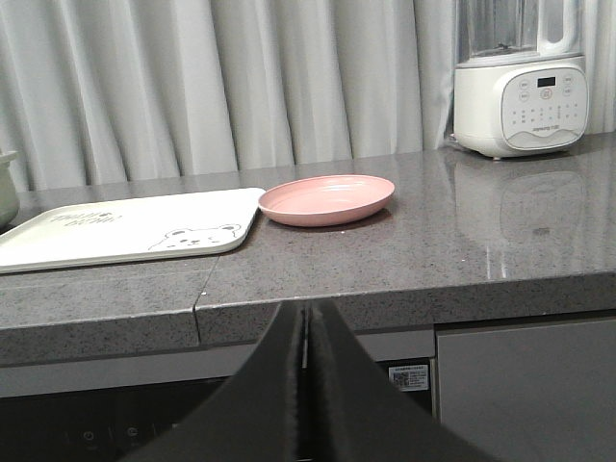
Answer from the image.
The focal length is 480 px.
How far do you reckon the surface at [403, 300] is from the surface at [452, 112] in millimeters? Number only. 684
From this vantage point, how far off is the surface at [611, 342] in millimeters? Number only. 467
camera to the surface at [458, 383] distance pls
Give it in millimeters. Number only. 488
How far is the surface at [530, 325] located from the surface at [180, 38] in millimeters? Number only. 852
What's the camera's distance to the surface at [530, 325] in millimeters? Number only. 466
